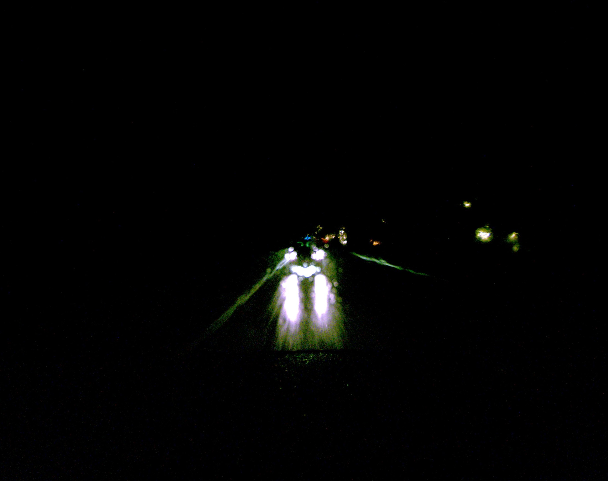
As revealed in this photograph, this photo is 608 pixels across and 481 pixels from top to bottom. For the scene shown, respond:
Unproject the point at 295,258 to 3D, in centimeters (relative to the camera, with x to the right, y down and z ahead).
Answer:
(-50, 82, 1107)

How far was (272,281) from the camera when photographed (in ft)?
29.9

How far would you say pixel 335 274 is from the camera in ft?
33.5

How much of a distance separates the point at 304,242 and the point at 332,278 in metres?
3.75

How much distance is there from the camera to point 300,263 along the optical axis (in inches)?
419

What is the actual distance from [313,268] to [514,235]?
91078 mm

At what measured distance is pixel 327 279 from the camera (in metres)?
9.11

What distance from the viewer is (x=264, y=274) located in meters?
9.95

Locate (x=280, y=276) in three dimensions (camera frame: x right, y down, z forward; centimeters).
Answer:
(-117, 161, 1029)

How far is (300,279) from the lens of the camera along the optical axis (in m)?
10.7

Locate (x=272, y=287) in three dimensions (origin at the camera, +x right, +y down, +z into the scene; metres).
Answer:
(-1.22, 1.63, 7.87)

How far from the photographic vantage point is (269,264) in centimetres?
1337

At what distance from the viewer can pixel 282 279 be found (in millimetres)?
9284

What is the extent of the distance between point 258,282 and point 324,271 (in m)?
4.28

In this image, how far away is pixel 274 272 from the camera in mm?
11009
